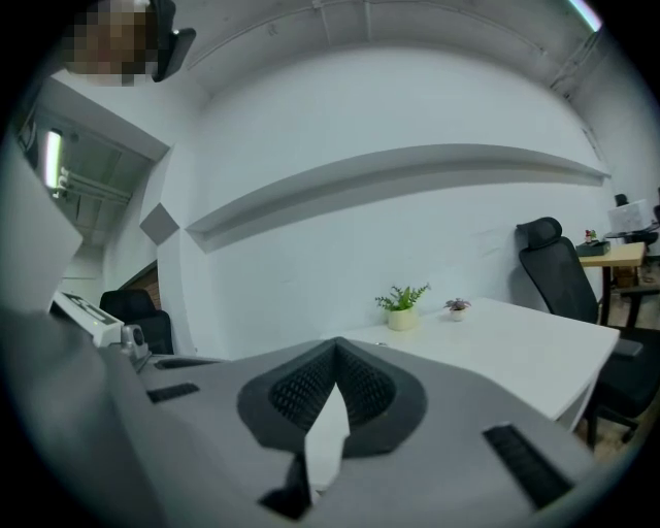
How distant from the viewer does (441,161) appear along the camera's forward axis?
0.639 metres

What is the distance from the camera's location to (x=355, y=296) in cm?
70.1

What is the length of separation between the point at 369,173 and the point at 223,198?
30.20 inches

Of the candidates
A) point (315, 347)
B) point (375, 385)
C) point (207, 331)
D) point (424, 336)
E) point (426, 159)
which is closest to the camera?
point (375, 385)

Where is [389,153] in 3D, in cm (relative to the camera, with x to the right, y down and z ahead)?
(23.7, -47.0, 56.8)

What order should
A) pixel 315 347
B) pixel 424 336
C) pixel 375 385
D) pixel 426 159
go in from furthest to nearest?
pixel 426 159
pixel 424 336
pixel 315 347
pixel 375 385

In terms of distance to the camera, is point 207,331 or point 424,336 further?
point 207,331

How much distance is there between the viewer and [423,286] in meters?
0.653

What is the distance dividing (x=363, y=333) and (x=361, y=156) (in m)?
0.744

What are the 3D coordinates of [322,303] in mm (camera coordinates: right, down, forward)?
(-56, 197, 724)

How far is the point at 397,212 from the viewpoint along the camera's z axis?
0.689m

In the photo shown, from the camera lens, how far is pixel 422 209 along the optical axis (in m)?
0.670

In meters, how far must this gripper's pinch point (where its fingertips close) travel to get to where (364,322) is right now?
0.640

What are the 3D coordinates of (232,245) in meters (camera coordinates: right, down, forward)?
(-0.605, -0.098, 0.829)

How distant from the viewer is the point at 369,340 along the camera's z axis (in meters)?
0.531

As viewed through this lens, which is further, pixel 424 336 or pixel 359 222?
pixel 359 222

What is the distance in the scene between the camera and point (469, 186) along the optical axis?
24.75 inches

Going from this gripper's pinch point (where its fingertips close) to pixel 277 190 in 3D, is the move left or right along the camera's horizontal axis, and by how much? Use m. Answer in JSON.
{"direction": "left", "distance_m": 0.266}

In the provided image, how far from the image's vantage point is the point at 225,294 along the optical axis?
2.705 ft

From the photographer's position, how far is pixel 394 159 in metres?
0.615

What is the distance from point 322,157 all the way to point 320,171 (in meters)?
0.063

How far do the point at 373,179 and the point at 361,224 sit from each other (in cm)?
24.5

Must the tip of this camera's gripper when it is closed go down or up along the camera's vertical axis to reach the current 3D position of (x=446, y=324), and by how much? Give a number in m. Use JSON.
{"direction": "down", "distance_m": 0.175}

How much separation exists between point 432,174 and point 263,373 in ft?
3.148

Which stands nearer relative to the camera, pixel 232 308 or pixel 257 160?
pixel 257 160

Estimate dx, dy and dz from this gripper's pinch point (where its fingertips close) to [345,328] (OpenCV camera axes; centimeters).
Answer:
(6.3, 25.9, 59.3)

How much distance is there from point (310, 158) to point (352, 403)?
2.510 ft
